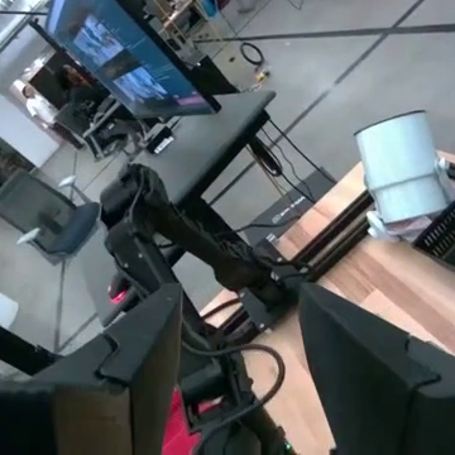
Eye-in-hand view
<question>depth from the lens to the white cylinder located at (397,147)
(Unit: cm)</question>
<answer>59.8</answer>
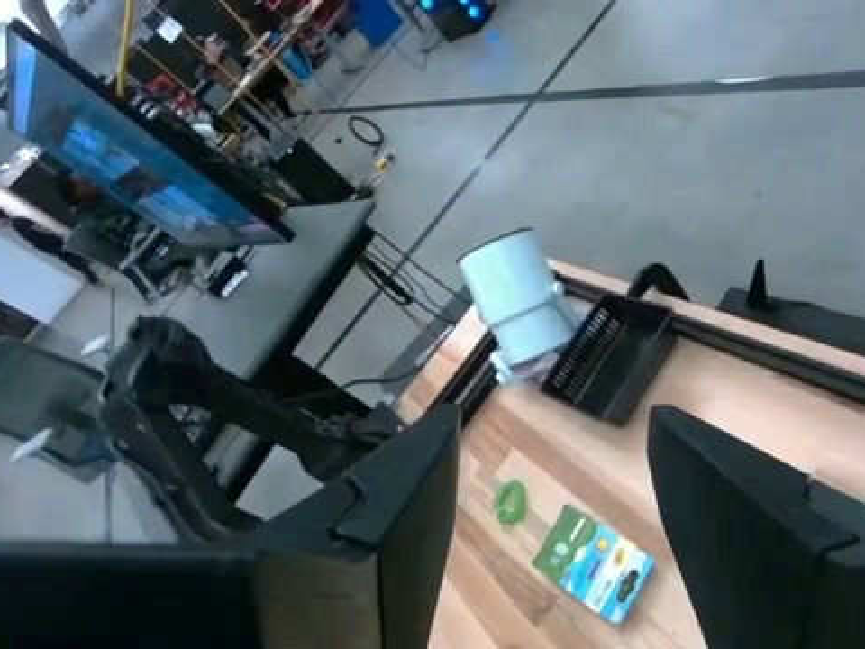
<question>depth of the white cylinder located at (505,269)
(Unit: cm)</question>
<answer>70.8</answer>
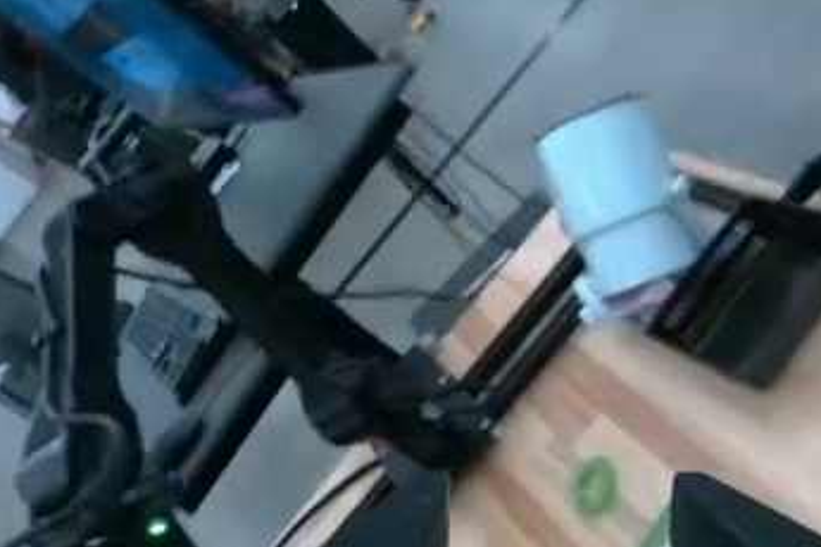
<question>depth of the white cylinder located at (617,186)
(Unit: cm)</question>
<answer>64.0</answer>
